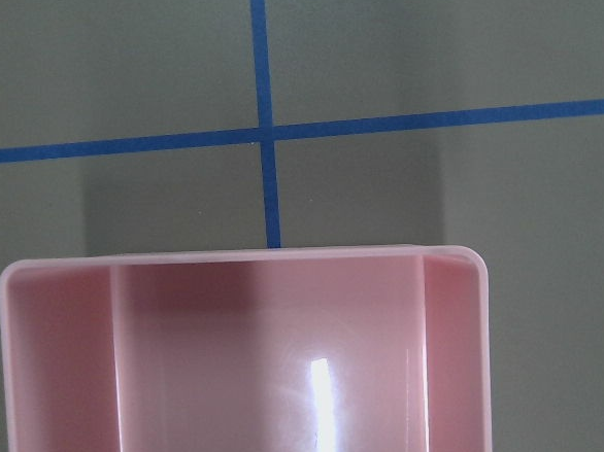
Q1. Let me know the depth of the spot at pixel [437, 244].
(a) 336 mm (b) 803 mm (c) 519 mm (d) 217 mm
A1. (a)

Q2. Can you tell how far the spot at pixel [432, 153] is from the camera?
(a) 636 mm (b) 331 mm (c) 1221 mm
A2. (b)

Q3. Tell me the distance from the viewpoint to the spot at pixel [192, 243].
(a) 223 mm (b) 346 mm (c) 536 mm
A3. (b)

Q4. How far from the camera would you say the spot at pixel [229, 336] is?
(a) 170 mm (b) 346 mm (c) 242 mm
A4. (b)

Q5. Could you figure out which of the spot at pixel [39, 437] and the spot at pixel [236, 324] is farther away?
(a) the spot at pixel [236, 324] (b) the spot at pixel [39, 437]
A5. (a)

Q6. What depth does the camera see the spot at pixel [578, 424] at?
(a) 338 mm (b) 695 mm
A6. (a)

